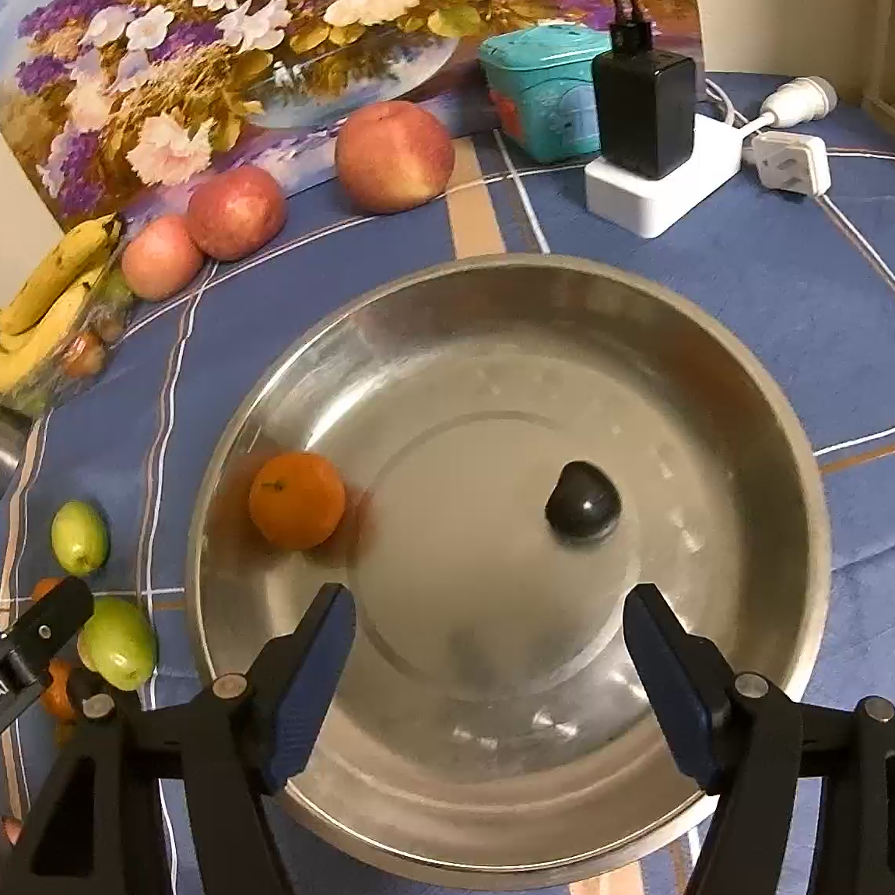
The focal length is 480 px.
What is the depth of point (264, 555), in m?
0.184
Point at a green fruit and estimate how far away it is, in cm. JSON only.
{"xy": [79, 531], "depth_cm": 19.7}
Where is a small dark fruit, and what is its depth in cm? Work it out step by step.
Pixel: (585, 503)
Edges: (568, 539), (601, 471)
Span in the image = √((601 - 568)² + (539 - 471)²) = 76 px
True span ≈ 2.6 cm
Distance = focal length × true span / span in the image = 480 × 2.6 / 76 = 16.4 cm
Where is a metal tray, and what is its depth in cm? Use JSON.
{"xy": [489, 745], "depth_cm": 14.5}
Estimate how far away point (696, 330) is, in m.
0.160
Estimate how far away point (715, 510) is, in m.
0.161
